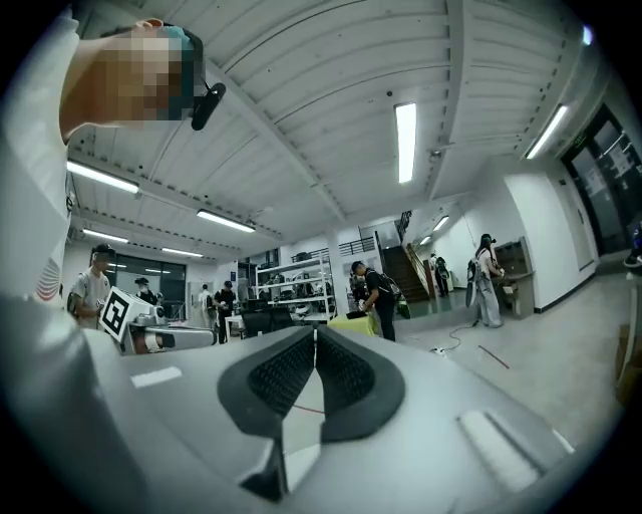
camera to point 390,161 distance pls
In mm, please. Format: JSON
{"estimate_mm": 2237}

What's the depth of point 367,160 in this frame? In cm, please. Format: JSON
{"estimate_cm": 223.3}

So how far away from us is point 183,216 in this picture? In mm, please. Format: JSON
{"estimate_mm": 2769}

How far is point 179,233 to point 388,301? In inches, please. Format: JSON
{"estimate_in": 211.9}

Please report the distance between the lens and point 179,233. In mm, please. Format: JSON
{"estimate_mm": 3386}

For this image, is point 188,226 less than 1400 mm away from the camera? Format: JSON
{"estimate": false}

